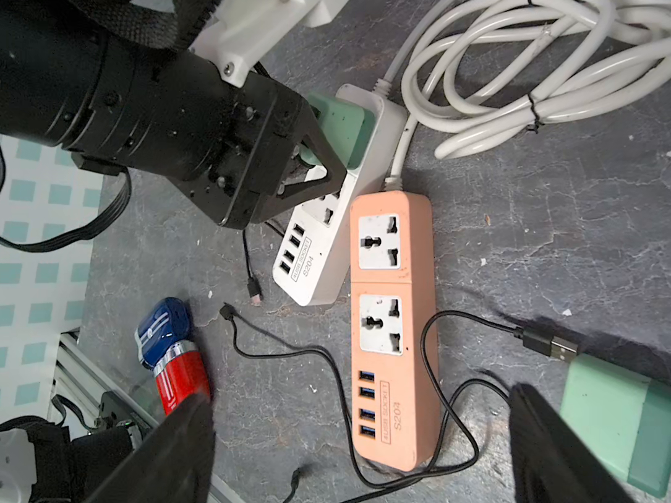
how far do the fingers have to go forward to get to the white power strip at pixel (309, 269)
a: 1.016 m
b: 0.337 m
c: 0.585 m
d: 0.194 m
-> d
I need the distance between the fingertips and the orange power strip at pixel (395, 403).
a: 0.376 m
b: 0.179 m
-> b
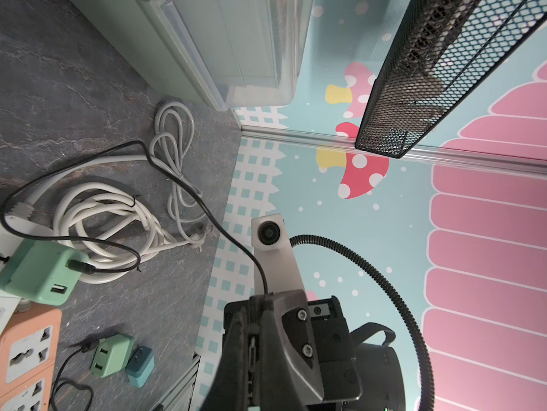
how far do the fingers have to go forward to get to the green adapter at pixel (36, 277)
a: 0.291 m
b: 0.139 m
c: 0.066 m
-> c
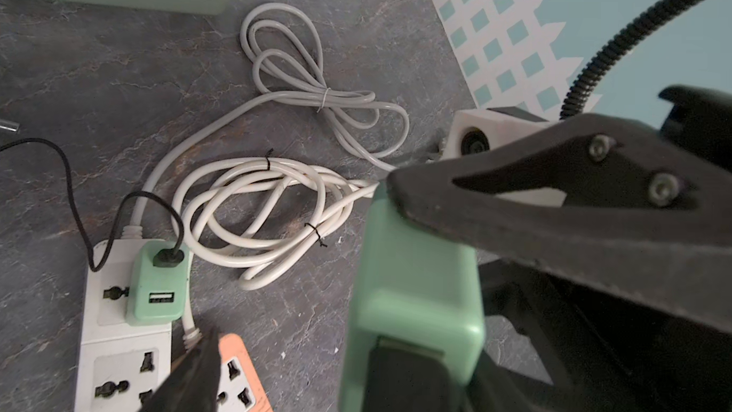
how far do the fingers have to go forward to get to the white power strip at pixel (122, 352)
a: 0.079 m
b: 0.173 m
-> a
